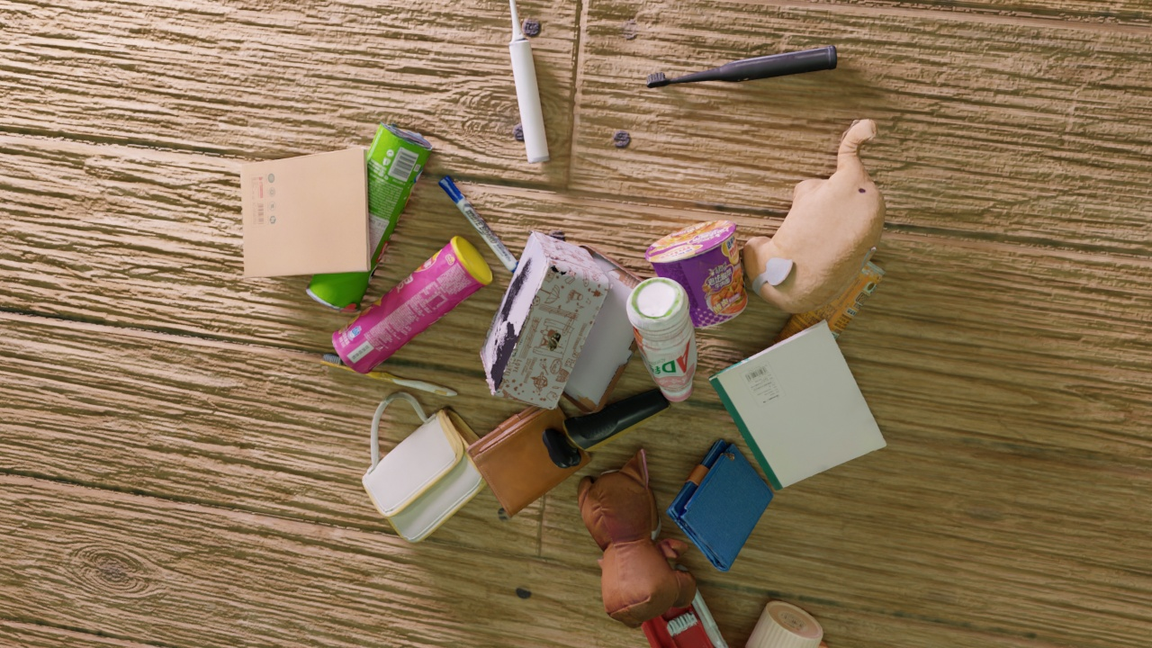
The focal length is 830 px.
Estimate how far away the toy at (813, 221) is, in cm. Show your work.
Opposite edges: (875, 127), (746, 276)
Physical span ≈ 22.1 cm
Span in pixels = √((875 - 746)² + (276 - 127)²) = 197 px
Distance from the camera = focal length × physical span / span in pixels = 830 × 22.1 / 197 = 93.1 cm
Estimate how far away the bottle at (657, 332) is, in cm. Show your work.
Opposite edges: (650, 277), (677, 402)
Physical span ≈ 14.9 cm
Span in pixels = √((677 - 650)² + (402 - 277)²) = 128 px
Distance from the camera = focal length × physical span / span in pixels = 830 × 14.9 / 128 = 96.6 cm
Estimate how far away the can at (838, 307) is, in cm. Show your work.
Opposite edges: (778, 341), (881, 267)
Physical span ≈ 14.9 cm
Span in pixels = √((881 - 778)² + (341 - 267)²) = 127 px
Distance from the camera = focal length × physical span / span in pixels = 830 × 14.9 / 127 = 97.4 cm
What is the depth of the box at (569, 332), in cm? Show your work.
Opposite edges: (595, 250), (533, 405)
Physical span ≈ 20.0 cm
Span in pixels = √((595 - 533)² + (405 - 250)²) = 167 px
Distance from the camera = focal length × physical span / span in pixels = 830 × 20.0 / 167 = 99.4 cm
